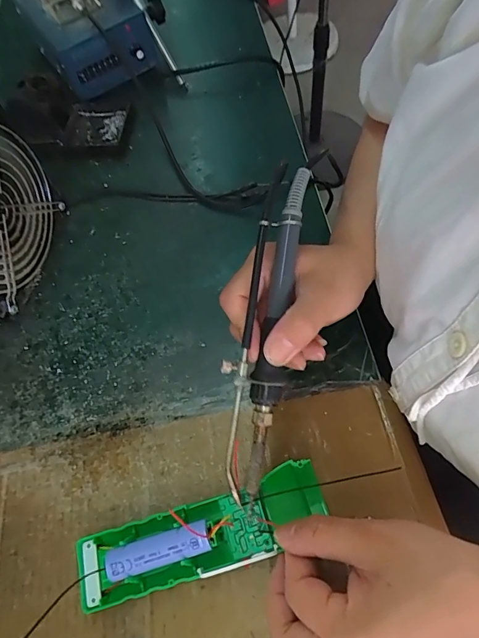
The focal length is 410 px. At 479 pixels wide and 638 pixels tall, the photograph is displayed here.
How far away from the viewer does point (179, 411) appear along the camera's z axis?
316 mm

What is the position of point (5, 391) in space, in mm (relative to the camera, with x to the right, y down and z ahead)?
(-191, 59, 332)

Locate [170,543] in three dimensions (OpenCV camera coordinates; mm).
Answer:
(-42, 134, 243)

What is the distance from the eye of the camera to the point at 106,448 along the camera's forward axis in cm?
30.3

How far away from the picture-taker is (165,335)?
0.349m

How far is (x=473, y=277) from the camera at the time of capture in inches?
7.69

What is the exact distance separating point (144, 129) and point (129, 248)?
143 millimetres

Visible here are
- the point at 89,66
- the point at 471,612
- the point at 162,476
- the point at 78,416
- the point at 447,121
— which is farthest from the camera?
the point at 89,66

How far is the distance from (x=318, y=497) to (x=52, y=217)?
331 mm

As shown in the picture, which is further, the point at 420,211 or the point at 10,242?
the point at 10,242

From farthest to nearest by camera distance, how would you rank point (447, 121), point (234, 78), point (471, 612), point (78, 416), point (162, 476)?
1. point (234, 78)
2. point (78, 416)
3. point (162, 476)
4. point (447, 121)
5. point (471, 612)

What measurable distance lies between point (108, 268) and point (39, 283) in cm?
6.4

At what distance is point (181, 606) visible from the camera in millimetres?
254

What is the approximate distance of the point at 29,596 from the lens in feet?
0.856

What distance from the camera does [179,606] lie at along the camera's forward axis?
25.3 cm

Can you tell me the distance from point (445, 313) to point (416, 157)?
0.300 feet

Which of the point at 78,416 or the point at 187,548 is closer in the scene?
the point at 187,548

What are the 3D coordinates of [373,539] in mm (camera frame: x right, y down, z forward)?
(67, 110, 202)

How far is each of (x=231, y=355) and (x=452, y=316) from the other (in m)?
0.175

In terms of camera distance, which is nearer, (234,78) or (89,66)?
(89,66)

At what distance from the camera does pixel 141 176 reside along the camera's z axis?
41.2 centimetres

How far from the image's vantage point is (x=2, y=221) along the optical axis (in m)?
0.322

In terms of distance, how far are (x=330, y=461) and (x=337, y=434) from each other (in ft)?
0.067
